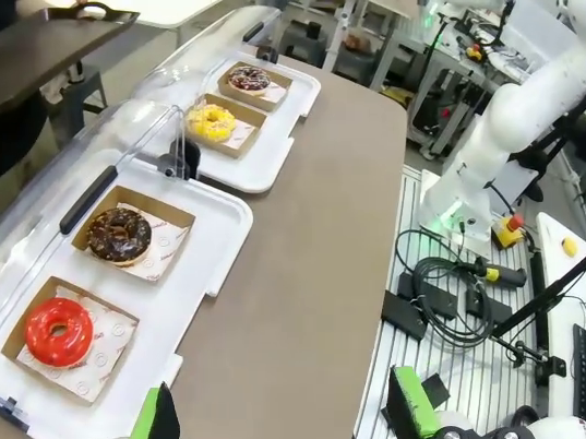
> Please tell me whether the chocolate donut @ column 121, row 236 or the yellow donut @ column 211, row 122 is farther from the camera.
(a) the yellow donut
(b) the chocolate donut
a
> Which one's nearer, the table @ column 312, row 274 or the red donut @ column 59, row 331?
(a) the red donut
(b) the table
a
> How far off is the sprinkled donut @ column 249, row 76 from whoever took this picture?
(a) 207.4 centimeters
(b) 130.4 centimeters
(c) 81.9 centimeters
(d) 51.5 centimeters
c
> need width of the chocolate donut @ column 121, row 236
(a) 23.8 centimeters
(b) 9.5 centimeters
(c) 15.0 centimeters
b
